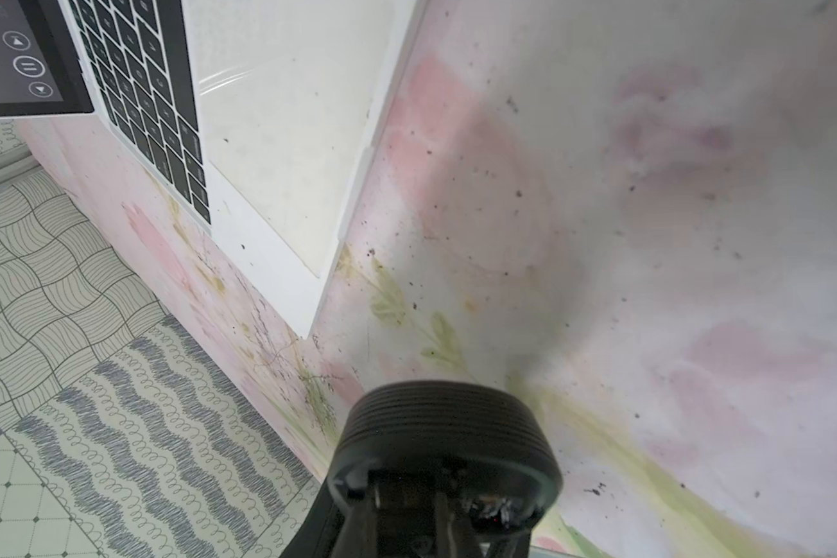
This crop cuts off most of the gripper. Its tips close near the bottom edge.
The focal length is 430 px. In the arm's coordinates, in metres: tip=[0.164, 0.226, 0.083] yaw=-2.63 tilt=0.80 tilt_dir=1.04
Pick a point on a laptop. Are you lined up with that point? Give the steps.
Laptop: pixel (212, 23)
Spot straight below the gripper: (431, 488)
Gap right in the image ≈ -0.145 m
Gap up in the image ≈ 0.047 m
Image right, in the arm's axes = (cos(yaw), sin(yaw)) = (cos(-2.63), sin(-2.63)) = (-0.872, -0.490)
Image up, in the arm's axes = (-sin(yaw), cos(yaw)) = (0.490, -0.872)
Move = gap right · image right + gap up · image up = -0.145 · (-0.872, -0.490) + 0.047 · (0.490, -0.872) = (0.149, 0.030) m
Target = tip + move = (0.164, 0.226) + (0.149, 0.030) = (0.313, 0.256) m
Distance to move = √(0.149² + 0.030²) = 0.152 m
Lined up (within 0.02 m)? 0.152 ≥ 0.02, so no
